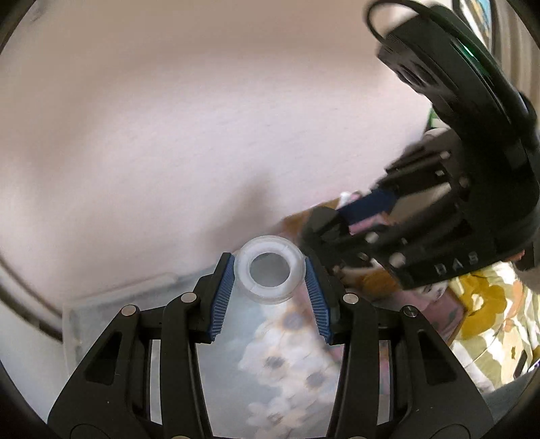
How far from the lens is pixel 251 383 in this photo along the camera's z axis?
0.23 m

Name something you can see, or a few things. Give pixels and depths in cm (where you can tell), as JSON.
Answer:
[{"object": "translucent white ring", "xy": [269, 274]}, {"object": "bench", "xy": [250, 365], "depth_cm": 25.2}, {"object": "yellow flowered fabric", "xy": [489, 304]}, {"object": "plain pinkish wall", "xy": [169, 135], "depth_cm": 20.9}]

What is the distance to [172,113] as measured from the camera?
0.637 ft

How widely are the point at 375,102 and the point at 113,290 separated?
24.63 inches

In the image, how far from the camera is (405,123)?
45.4 centimetres

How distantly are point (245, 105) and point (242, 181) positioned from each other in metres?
0.12

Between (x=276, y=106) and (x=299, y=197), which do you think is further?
(x=299, y=197)

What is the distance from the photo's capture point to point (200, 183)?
280 mm

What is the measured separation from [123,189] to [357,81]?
1.347 feet

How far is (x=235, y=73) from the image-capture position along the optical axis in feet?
0.65

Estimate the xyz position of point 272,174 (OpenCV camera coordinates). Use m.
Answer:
(0.004, -0.074, 0.340)

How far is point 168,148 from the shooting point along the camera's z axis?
8.60 inches

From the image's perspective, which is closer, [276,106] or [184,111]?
[184,111]

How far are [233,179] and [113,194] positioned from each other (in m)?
0.18

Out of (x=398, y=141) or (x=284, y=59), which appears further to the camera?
(x=398, y=141)

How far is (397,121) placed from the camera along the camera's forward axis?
0.42 meters

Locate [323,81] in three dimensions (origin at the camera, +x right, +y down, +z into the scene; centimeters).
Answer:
(8.4, -21.5, 26.6)

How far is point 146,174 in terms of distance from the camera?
0.718 feet
